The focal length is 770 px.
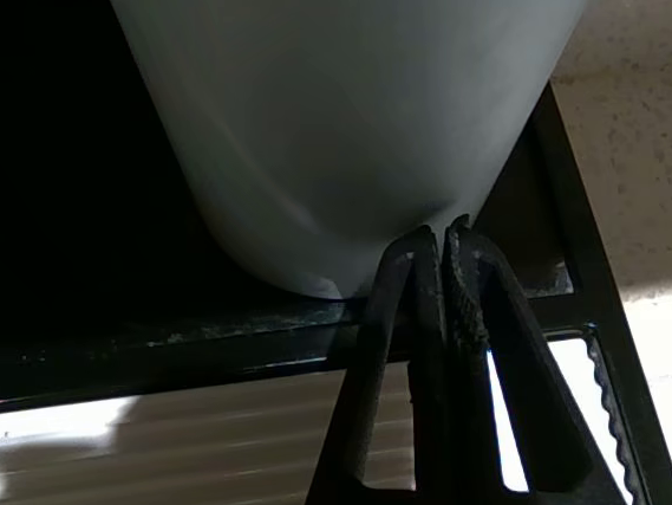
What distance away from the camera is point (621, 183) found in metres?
0.254

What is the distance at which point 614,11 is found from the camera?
25.2 cm

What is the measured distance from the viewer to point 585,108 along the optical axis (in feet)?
0.883

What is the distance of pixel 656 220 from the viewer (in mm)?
247

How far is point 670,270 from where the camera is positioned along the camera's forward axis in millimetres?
238

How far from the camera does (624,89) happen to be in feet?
0.896
